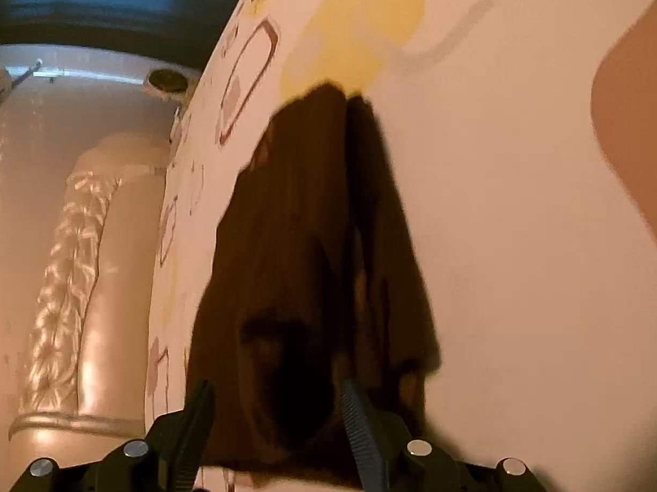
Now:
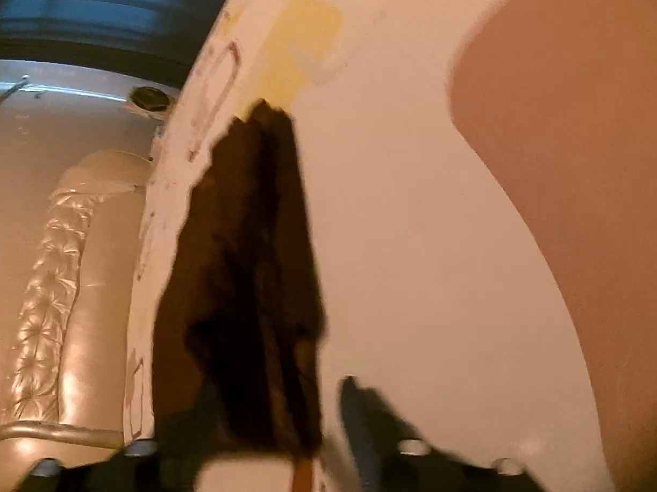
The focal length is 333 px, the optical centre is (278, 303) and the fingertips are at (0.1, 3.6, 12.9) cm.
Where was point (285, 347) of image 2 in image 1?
[390, 378]
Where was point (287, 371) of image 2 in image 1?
[386, 404]
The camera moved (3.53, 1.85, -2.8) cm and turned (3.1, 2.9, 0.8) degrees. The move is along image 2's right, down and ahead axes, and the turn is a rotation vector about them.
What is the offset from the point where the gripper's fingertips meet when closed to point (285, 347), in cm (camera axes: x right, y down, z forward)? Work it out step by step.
Same point in image 1: (390, 378)
Lens distortion: small
With the camera's turn undone = (390, 378) rotated by (-3.1, -2.9, -0.8) degrees = (374, 394)
Shift in x = 374 − 285 = 89 px
Pixels from centre = 374 − 278 = 96 px
Depth = (focal length × move right − pixels from centre × move ahead) / shift = (333 × 3.53 − 96 × (-2.8)) / 89 = (1175.49 − (-268.8)) / 89 = 1444.29 / 89 = 16.2 cm
Right of the camera = (x − centre x) × depth / focal length = (285 − 278) × 16.2 / 333 = 0.3 cm
Down from the camera = (y − centre y) × depth / focal length = (347 − 303) × 16.2 / 333 = 2.1 cm
From the fingertips = (right, down, depth) − fingertips = (0.3, 2.1, 16.2) − (0.1, 3.6, 12.9) = (0.2, -1.5, 3.3) cm
Is that point where the fingertips would close? no
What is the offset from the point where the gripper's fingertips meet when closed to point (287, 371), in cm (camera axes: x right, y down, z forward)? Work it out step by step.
Same point in image 1: (386, 404)
Lens distortion: too large to triangulate
Depth by eye ≈ 15.5 cm
Right of the camera = (x − centre x) × depth / focal length = (287 − 278) × 15.5 / 333 = 0.4 cm
Down from the camera = (y − centre y) × depth / focal length = (371 − 303) × 15.5 / 333 = 3.2 cm
From the fingertips = (right, down, depth) − fingertips = (0.4, 3.2, 15.5) − (0.1, 3.6, 12.9) = (0.3, -0.4, 2.6) cm
Is that point where the fingertips would close? no
